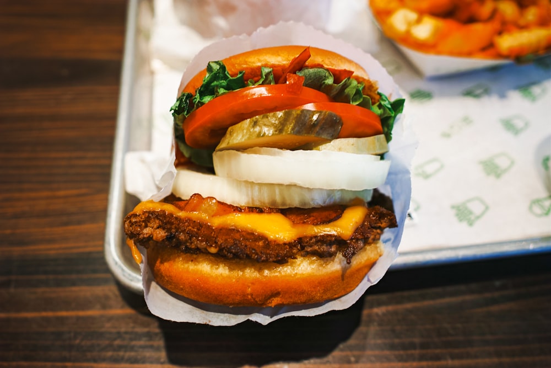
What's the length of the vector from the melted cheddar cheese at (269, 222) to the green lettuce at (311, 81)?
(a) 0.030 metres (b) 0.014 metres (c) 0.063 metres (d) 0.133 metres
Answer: c
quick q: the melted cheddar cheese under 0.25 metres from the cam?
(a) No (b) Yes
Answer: b
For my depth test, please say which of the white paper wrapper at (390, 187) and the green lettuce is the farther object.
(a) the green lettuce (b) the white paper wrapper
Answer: b
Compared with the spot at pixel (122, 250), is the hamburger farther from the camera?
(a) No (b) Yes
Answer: a
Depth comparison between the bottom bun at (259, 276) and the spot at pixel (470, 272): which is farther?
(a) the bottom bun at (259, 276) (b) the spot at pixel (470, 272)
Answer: b
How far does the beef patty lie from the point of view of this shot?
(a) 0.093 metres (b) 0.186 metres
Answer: b
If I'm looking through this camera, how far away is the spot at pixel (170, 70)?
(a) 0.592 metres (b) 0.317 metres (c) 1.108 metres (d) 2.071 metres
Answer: b
